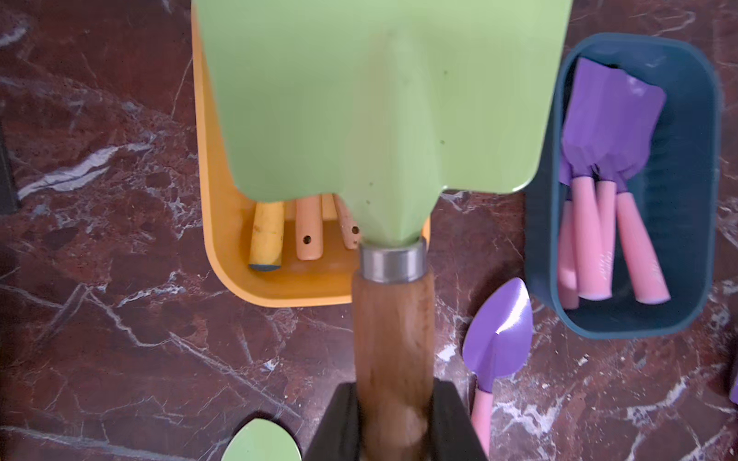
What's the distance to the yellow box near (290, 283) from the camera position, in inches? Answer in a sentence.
In camera coordinates, the yellow box near (290, 283) has a depth of 10 in.
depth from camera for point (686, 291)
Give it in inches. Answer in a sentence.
Point (686, 291) sits 11 in from the camera.
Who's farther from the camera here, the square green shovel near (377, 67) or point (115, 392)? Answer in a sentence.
Of the square green shovel near (377, 67) and point (115, 392), the one with the larger depth is point (115, 392).
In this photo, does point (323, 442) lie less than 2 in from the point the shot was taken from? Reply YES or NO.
NO
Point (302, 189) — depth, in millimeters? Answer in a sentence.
The z-distance from the camera to point (302, 189) is 73 mm.
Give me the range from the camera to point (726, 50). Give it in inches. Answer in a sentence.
Along the camera's viewing axis, point (726, 50) is 13 in out.
